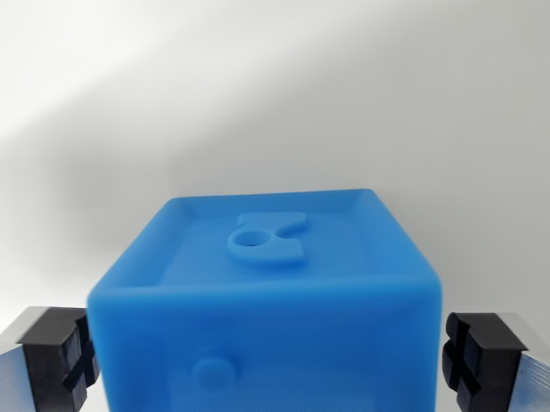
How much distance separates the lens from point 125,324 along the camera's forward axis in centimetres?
7.0

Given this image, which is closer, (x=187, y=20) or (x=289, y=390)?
(x=289, y=390)

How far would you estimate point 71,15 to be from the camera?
0.354 feet

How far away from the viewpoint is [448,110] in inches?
4.52

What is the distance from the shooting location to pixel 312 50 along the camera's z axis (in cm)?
11.0

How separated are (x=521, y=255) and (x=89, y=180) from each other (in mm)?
124

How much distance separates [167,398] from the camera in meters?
0.076

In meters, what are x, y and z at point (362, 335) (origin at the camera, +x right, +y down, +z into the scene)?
(0.014, 0.021, 0.073)

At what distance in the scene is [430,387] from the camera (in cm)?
7.9

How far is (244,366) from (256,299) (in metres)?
0.012

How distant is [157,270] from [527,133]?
0.329 feet

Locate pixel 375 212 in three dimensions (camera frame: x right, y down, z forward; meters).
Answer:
(0.023, 0.001, 0.105)

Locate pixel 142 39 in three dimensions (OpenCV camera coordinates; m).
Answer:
(-0.035, -0.042, 0.110)

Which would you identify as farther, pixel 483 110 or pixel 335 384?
pixel 483 110

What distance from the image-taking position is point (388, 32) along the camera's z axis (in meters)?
0.109

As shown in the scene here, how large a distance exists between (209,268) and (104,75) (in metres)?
0.063

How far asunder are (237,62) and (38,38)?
0.050 metres

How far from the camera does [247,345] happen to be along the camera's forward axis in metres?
0.073

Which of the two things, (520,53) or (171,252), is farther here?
(520,53)

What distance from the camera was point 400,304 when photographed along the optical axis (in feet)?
0.235

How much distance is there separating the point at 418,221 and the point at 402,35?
5.0cm
